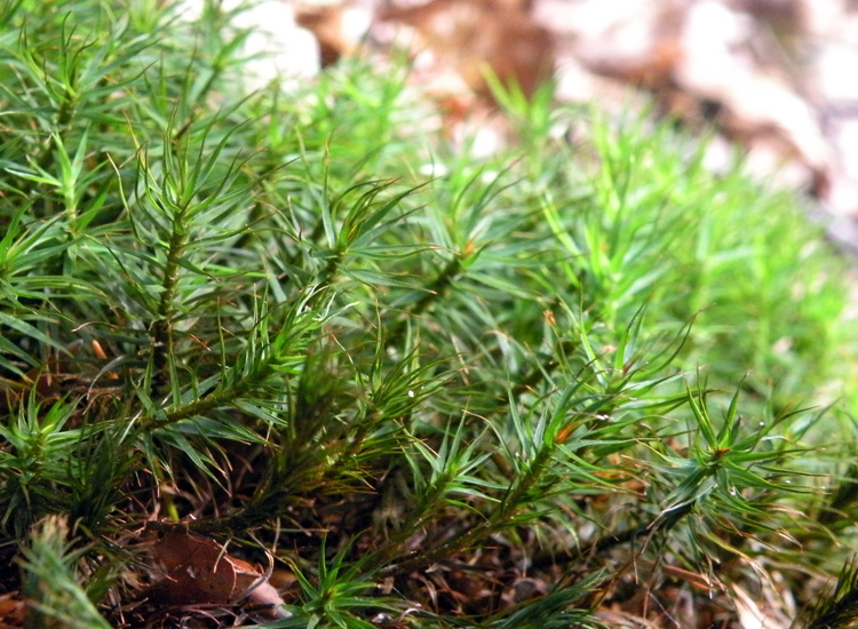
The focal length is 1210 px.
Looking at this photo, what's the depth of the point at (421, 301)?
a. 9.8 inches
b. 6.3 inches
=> a
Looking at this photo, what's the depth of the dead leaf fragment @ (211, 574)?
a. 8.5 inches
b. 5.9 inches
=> a
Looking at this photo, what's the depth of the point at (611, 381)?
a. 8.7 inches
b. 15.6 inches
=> a
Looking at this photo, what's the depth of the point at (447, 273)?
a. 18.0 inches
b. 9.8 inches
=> b
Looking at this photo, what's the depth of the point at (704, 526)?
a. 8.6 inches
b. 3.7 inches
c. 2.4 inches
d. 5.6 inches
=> a
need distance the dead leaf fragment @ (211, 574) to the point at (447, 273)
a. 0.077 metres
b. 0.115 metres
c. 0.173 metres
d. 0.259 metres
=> a
